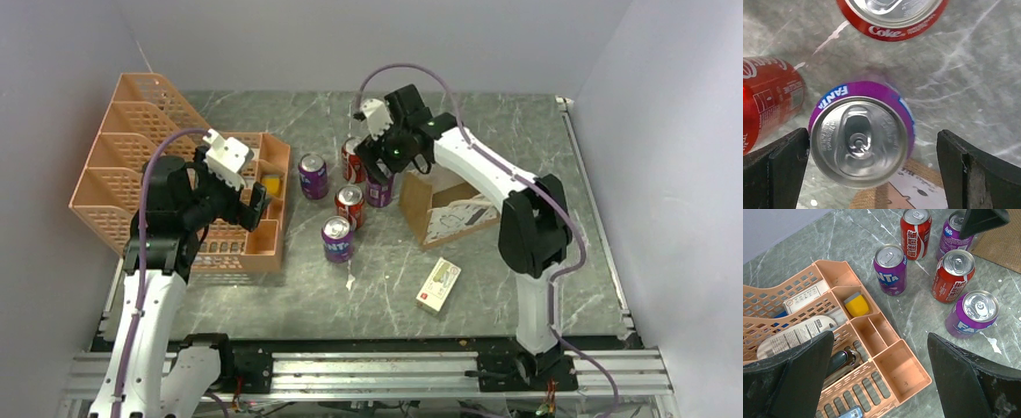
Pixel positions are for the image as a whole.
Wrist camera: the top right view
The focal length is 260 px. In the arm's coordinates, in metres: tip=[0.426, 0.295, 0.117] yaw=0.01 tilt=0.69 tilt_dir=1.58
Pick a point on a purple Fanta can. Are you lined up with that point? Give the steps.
Purple Fanta can: at (860, 137)
Where the gripper would land, going straight down: (877, 131)
Gap right in the picture ≈ -0.010 m
Gap up in the picture ≈ -0.001 m
Picture right, in the arm's axes = (cos(yaw), sin(yaw)) = (cos(0.01), sin(0.01)) = (1.000, 0.010)
Picture up, in the arm's axes = (-sin(yaw), cos(yaw)) = (-0.010, 1.000)
Move = gap right × picture right + gap up × picture up = -0.010 × (1.000, 0.010) + (-0.001) × (-0.010, 1.000) = (-0.010, -0.001) m
Target = tip + move = (0.426, 0.295) + (-0.010, -0.001) = (0.416, 0.294) m
Length of the move = √((-0.010)² + (-0.001)²) = 0.010 m
Lined up (within 0.02 m)? 0.010 < 0.02, so yes
